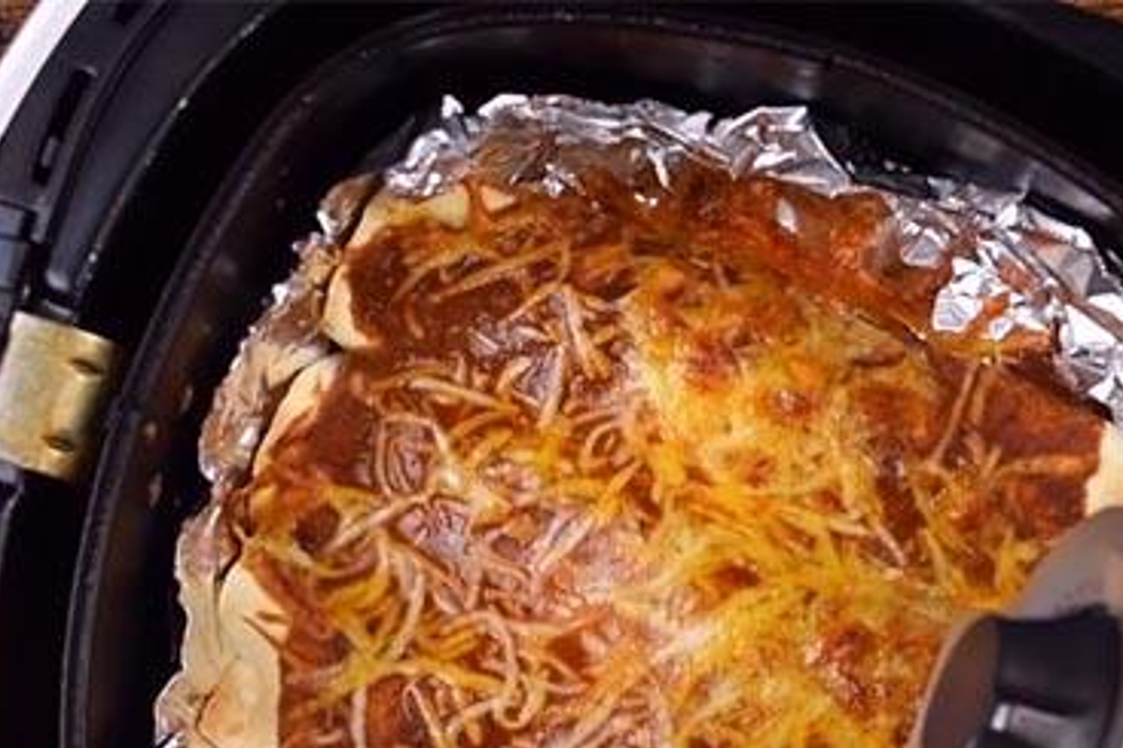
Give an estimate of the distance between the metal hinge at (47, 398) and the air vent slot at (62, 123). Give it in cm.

5 centimeters

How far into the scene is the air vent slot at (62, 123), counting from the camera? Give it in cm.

57 centimeters

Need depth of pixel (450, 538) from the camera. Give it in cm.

59 centimeters

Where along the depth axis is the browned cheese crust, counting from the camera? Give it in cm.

58 centimeters

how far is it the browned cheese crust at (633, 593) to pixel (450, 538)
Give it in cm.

4 centimeters

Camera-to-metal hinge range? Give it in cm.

57 centimeters

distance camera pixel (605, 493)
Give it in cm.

59 centimeters

